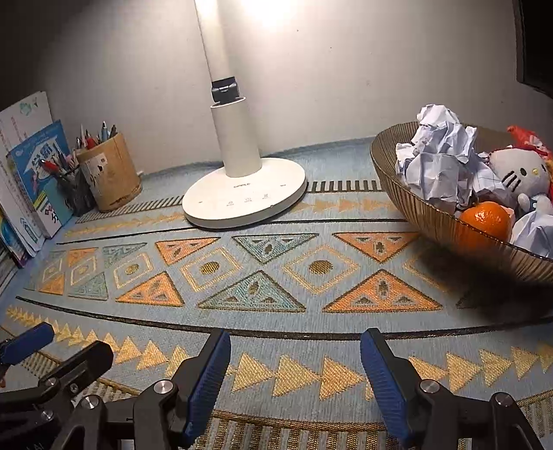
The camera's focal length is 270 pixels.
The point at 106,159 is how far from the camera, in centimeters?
Approx. 37 cm.

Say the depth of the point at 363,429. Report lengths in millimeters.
Approx. 106 mm.

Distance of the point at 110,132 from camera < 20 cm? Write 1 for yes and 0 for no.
0

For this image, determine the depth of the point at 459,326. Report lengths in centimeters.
Approx. 14 cm.

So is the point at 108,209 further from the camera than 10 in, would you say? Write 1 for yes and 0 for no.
1

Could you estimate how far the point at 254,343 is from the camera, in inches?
Approx. 7 in.

